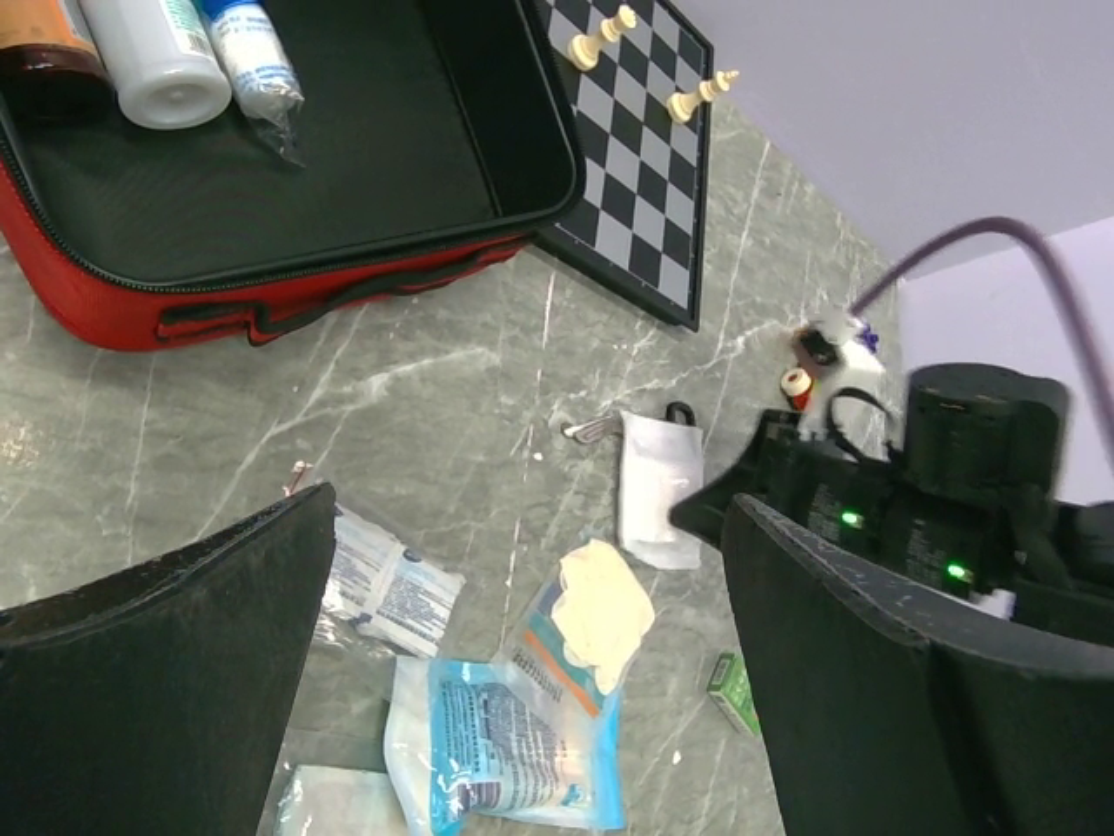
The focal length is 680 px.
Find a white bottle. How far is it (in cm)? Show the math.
Location: (171, 86)
Edge pixels: (111, 73), (207, 36)
Size in pixels = sqrt((207 - 111)^2 + (73 - 36)^2) = 103 px
True size ≈ 4.2 cm
Depth = focal length * true size / size in pixels = 680 * 4.2 / 103 = 27.7 cm
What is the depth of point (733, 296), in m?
0.650
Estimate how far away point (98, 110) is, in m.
0.291
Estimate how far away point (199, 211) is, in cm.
32.1
